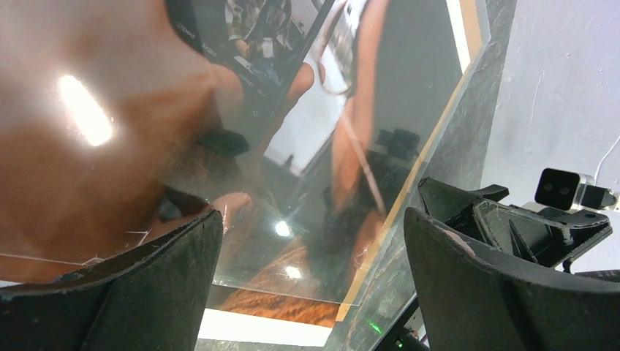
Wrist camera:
1. Is the camera more than 0.29 m away from pixel (571, 138)? Reply YES or NO.
YES
2. Is the camera more than 0.7 m away from pixel (446, 206)? Reply YES or NO.
NO
3. Is the camera more than 0.28 m away from pixel (267, 69)? Reply YES or NO.
NO
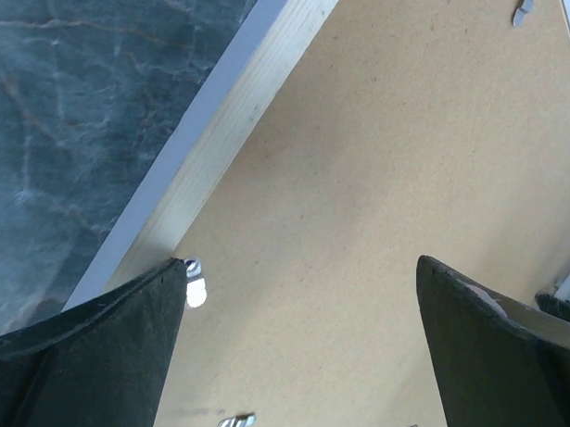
4. Is the camera more than 0.3 m away from pixel (150, 299)? Reply YES or NO.
NO
5. Is the camera more than 0.4 m away from pixel (80, 286)? Reply YES or NO.
NO
6. Is the camera more than 0.04 m away from pixel (60, 367)? Reply YES or NO.
YES
